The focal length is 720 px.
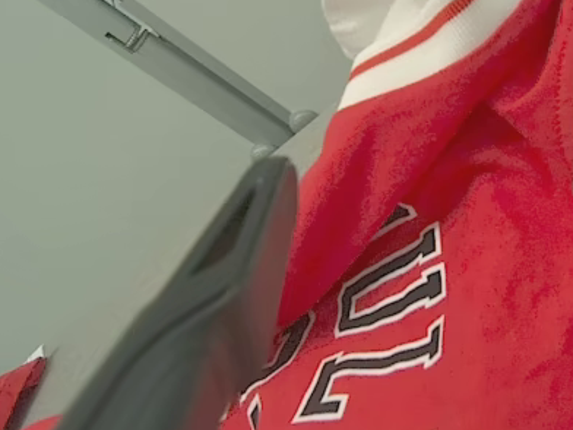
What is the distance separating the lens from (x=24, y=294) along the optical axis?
45.15 inches

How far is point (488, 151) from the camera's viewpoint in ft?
0.65

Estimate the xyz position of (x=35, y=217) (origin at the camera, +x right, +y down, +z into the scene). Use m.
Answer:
(-0.316, -0.001, 1.005)

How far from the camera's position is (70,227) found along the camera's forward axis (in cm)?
100.8

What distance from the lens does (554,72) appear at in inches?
6.45

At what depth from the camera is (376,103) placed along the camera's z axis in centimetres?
19.0

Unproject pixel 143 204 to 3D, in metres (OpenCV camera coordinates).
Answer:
(-0.173, -0.016, 0.953)

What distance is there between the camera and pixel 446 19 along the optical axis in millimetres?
183

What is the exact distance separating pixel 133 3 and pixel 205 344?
0.71 m

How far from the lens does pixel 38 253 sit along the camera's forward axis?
106.6 cm

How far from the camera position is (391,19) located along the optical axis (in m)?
0.20

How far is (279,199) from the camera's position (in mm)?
95

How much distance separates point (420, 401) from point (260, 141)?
65.6 cm

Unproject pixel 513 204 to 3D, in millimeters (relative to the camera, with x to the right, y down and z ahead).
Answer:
(61, -2, 190)

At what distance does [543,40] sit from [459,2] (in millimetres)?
23

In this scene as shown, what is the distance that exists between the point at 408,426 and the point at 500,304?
38 mm
